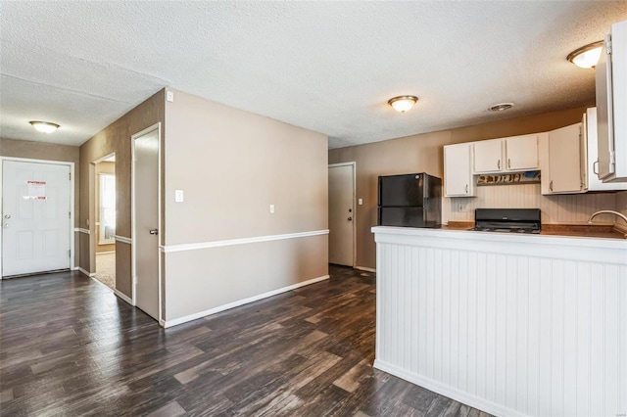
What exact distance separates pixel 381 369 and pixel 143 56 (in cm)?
305

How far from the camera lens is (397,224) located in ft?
13.6

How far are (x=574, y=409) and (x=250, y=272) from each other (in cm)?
309

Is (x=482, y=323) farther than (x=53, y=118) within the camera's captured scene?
No

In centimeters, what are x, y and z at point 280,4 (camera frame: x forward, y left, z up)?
(169, 19, 119)

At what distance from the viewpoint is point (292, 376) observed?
82.9 inches

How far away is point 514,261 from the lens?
1656 mm

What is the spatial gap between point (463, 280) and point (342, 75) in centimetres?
199

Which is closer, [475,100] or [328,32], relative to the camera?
[328,32]

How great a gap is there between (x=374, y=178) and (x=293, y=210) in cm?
186

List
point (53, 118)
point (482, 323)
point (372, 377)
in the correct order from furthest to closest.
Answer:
point (53, 118) → point (372, 377) → point (482, 323)

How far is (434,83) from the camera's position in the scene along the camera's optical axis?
9.25 ft

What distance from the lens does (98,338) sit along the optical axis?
2.69 metres

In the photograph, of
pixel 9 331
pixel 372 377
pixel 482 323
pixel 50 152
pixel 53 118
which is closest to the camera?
pixel 482 323

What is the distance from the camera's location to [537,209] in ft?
12.2

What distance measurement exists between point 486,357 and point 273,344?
1.67 metres

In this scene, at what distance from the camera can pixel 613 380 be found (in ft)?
4.59

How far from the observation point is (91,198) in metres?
5.25

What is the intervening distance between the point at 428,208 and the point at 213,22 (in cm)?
319

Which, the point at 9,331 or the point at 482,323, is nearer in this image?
the point at 482,323

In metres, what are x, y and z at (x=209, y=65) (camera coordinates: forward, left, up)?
(2.43, 0.88, 1.21)

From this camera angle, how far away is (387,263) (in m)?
2.16

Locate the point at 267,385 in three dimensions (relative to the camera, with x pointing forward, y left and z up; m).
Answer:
(2.00, 0.32, -1.23)
